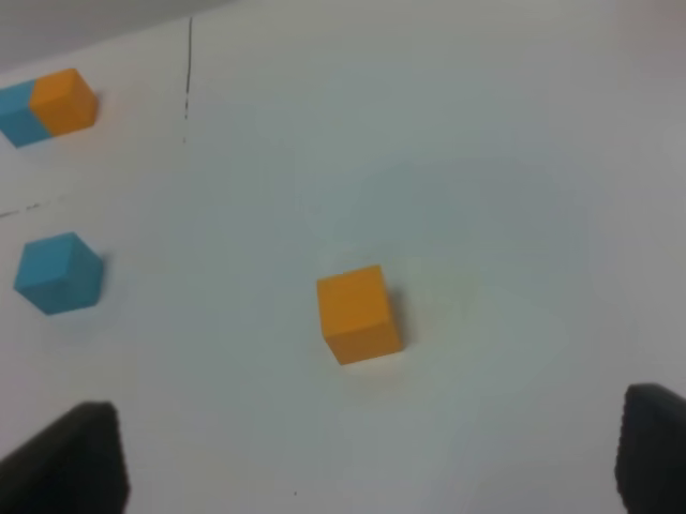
Query: fingertips to the orange cube seen at (359, 313) under 300 mm?
a: No
b: Yes
Result: b
